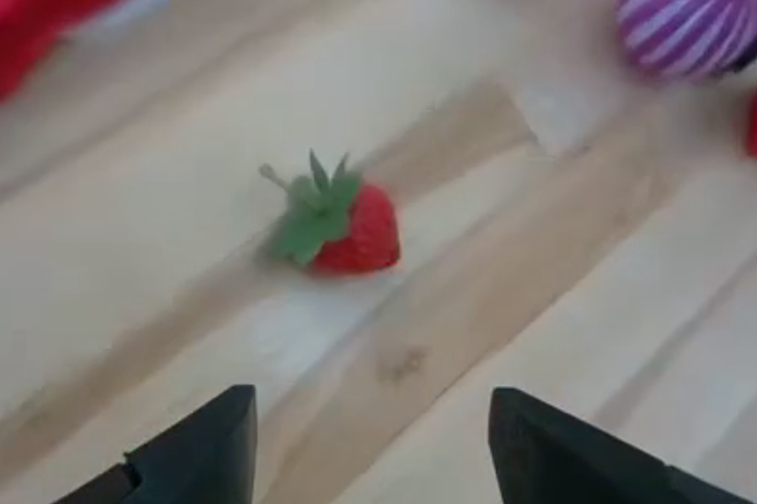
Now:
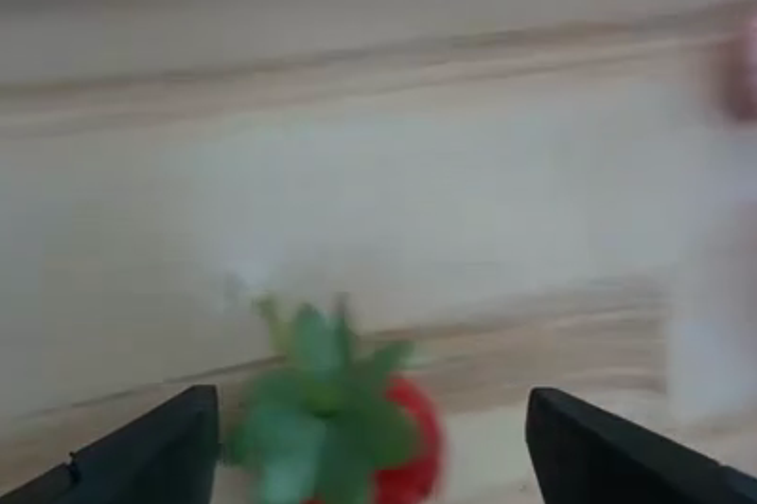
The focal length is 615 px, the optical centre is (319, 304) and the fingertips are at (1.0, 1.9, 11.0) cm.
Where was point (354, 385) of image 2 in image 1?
[335, 194]
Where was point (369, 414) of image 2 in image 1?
[343, 208]
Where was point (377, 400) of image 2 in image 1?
[350, 200]
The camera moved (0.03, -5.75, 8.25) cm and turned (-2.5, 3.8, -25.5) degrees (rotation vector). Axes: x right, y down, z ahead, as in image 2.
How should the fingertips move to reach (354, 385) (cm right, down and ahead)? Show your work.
Same point in image 1: (335, 194)
Lens distortion: small
With the camera's turn undone = (335, 194) rotated by (2.5, -3.8, 25.5) degrees = (348, 176)
Shift in y = 176 - 385 = -209 px
Pixels from centre = 176 - 304 = -128 px
Depth = (focal length * move down - pixels from centre * move ahead) / shift = (615 * (-5.75) - (-128) * 8.25) / (-209) = (-3536.25 - (-1056)) / (-209) = -2480.25 / (-209) = 11.9 cm
Right of the camera = (x - centre x) * depth / focal length = (354 - 319) * 11.9 / 615 = 0.7 cm
Down from the camera = (y - centre y) * depth / focal length = (385 - 304) * 11.9 / 615 = 1.6 cm
From the fingertips = (right, down, depth) - fingertips = (0.7, 1.6, 11.9) - (1.0, 1.9, 11.0) = (-0.3, -0.3, 0.9) cm
Between the fingers? maybe
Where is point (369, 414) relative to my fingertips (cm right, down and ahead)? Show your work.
Same point in image 1: (343, 208)
Lens distortion: small
With the camera's turn undone = (343, 208) rotated by (2.5, -3.8, 25.5) degrees = (349, 192)
Shift in y = 192 - 414 = -222 px
Pixels from centre = 192 - 304 = -112 px
Depth = (focal length * move down - pixels from centre * move ahead) / shift = (615 * (-5.75) - (-112) * 8.25) / (-222) = (-3536.25 - (-924)) / (-222) = -2612.25 / (-222) = 11.8 cm
Right of the camera = (x - centre x) * depth / focal length = (369 - 319) * 11.8 / 615 = 1.0 cm
Down from the camera = (y - centre y) * depth / focal length = (414 - 304) * 11.8 / 615 = 2.1 cm
From the fingertips = (right, down, depth) - fingertips = (1.0, 2.1, 11.8) - (1.0, 1.9, 11.0) = (0.0, 0.2, 0.8) cm
Between the fingers? maybe
